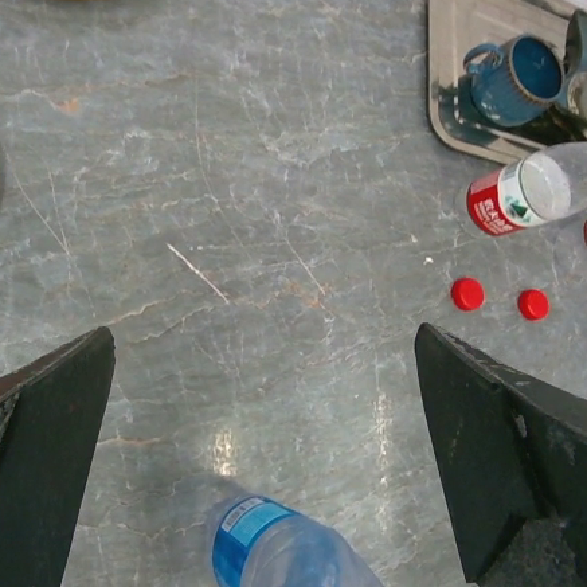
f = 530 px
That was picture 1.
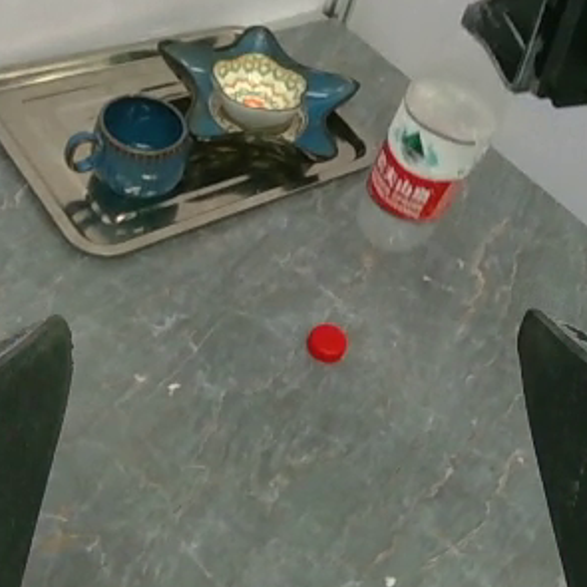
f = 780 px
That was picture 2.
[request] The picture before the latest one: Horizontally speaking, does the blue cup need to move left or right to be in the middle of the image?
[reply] Left
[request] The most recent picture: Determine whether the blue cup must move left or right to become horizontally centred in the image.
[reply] Right
